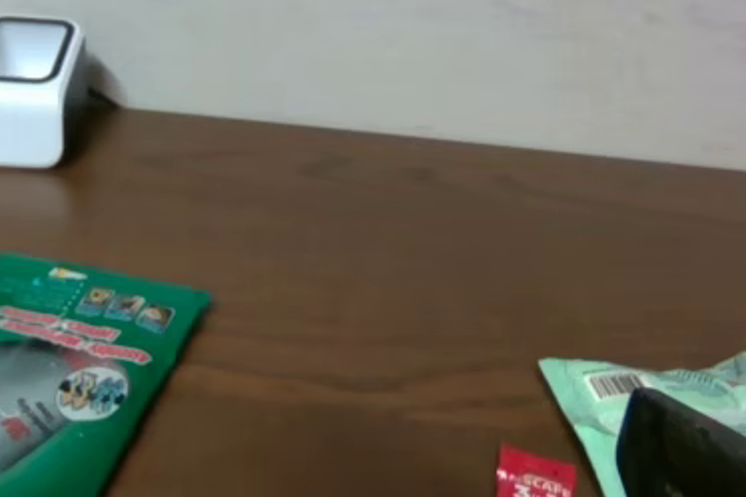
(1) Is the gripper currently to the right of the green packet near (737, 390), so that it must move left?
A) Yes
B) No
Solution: B) No
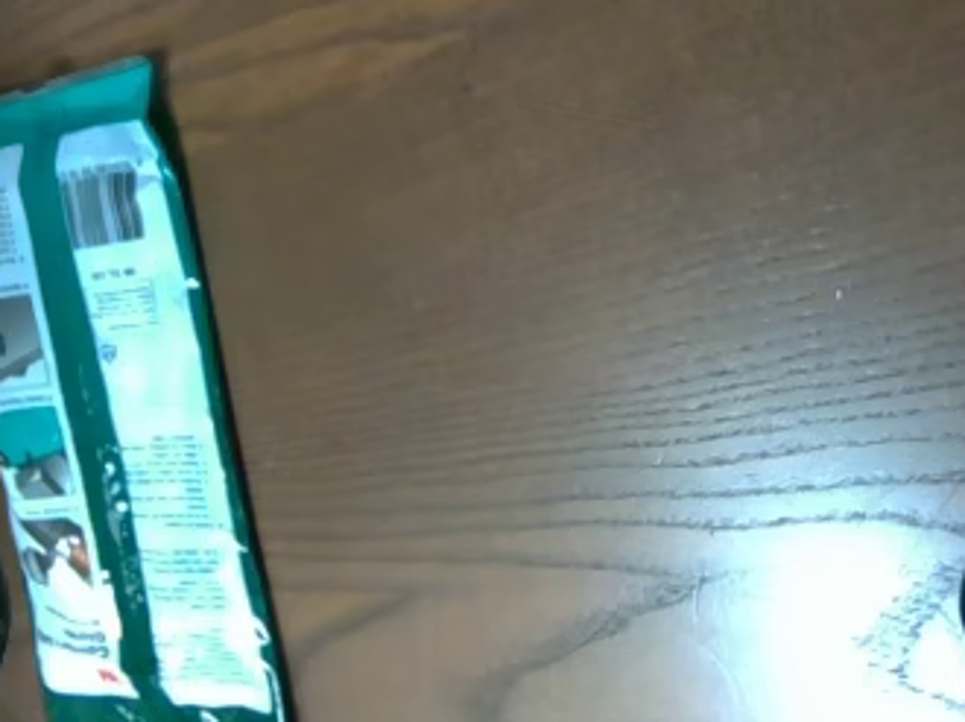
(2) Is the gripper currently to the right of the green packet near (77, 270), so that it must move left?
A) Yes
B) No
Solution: A) Yes
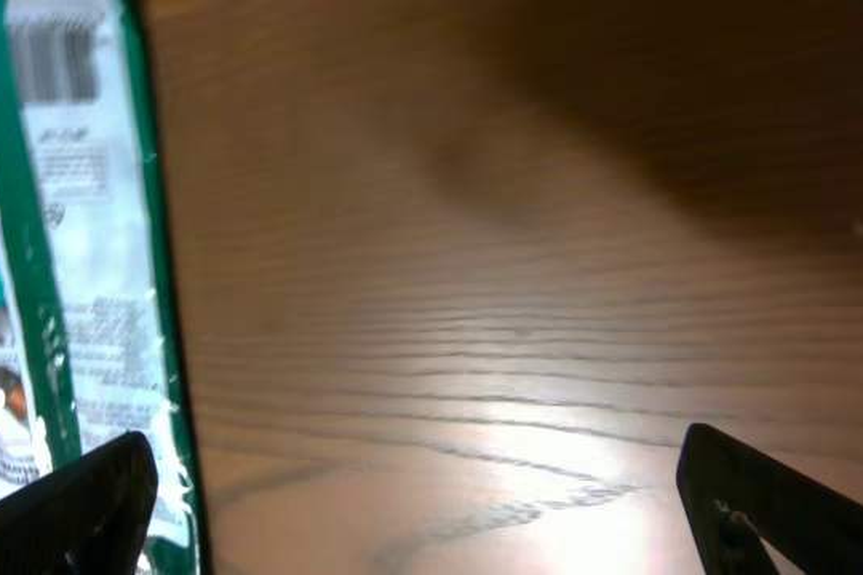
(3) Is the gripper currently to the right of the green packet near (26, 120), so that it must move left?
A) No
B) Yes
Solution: B) Yes
